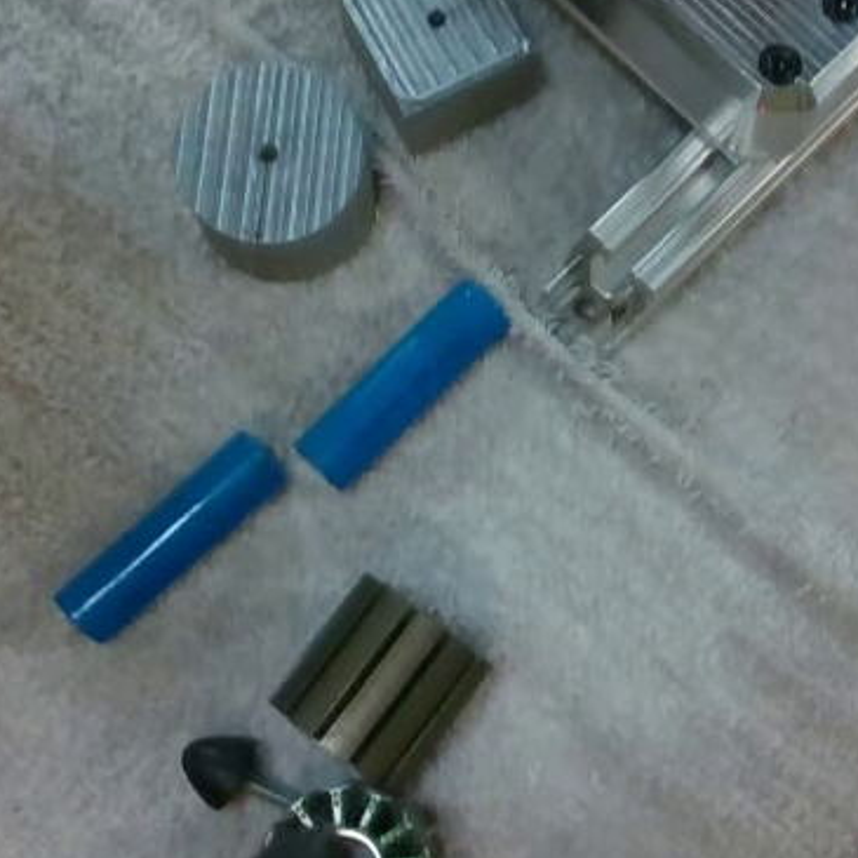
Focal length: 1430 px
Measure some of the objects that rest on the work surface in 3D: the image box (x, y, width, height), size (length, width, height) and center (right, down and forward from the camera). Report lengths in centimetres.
- ribbed metal block: [174, 63, 202, 217], [5.1, 4.8, 2.8], [-3.8, -6.5, 38.8] cm

